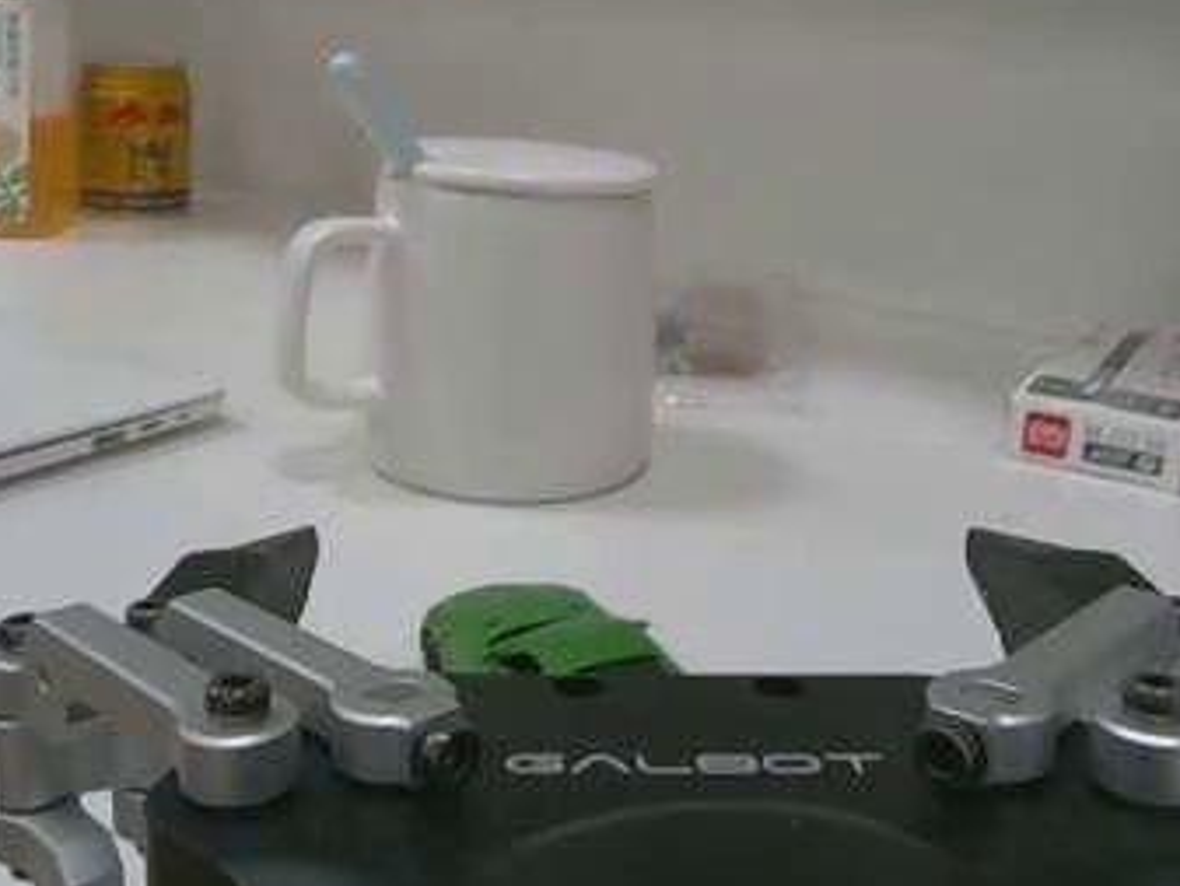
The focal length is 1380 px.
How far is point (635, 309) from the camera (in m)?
0.411
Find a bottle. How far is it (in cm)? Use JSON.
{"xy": [5, 40], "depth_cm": 69.4}
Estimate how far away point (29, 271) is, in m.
0.649
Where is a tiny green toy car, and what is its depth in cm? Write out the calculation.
Position in the image: (544, 632)
Edge pixels: (421, 633), (648, 627)
Apparent span = sqrt((648 - 421)^2 + (633 - 627)^2) = 227 px
True span ≈ 5.0 cm
Distance from the camera = focal length * true span / apparent span = 1380 * 5.0 / 227 = 30.4 cm
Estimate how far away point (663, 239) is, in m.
0.745
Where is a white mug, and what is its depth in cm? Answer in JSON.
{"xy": [505, 320], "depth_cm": 39.0}
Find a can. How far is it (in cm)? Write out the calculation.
Position in the image: (127, 134)
Edge pixels: (136, 64), (136, 211)
Apparent span = 211 - 64 = 147 px
True span ≈ 8.3 cm
Distance from the camera = focal length * true span / apparent span = 1380 * 8.3 / 147 = 77.9 cm
